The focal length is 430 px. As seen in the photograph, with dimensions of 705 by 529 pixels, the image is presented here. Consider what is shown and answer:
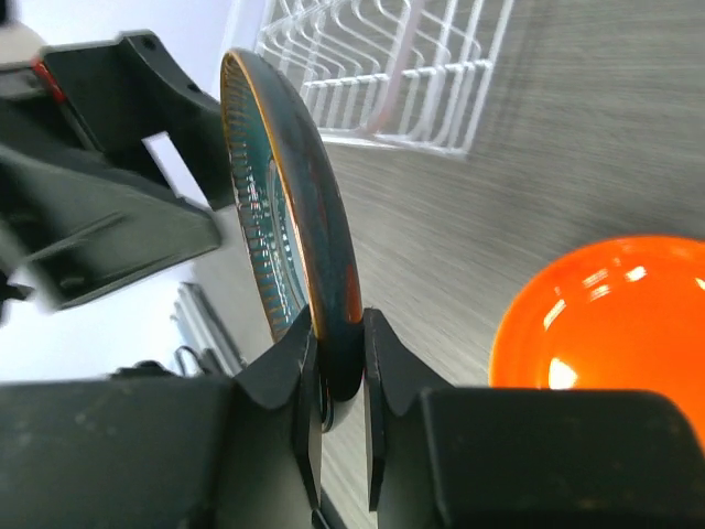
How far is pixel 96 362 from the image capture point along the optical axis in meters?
0.820

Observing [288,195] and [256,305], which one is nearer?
[288,195]

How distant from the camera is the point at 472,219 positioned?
31.6cm

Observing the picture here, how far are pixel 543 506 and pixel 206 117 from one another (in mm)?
225

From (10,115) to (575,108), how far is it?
287 mm

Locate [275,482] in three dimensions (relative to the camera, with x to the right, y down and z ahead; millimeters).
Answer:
(-11, 29, 58)

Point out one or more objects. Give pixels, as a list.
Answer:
- plate [289,208]

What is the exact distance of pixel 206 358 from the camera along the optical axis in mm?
664

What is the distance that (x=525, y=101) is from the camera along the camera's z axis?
11.52 inches

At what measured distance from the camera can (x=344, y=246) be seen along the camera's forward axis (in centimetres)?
10.4

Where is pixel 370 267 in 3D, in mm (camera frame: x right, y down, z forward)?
(15, 3, 400)

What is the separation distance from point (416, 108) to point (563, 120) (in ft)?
0.462

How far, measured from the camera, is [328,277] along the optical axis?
10.2cm

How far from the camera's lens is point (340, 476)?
15.45 inches

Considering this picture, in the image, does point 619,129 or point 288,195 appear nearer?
point 288,195

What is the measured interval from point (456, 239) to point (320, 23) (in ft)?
1.215

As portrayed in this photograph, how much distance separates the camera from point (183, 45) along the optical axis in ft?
2.211

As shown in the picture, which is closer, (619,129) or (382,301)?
(619,129)
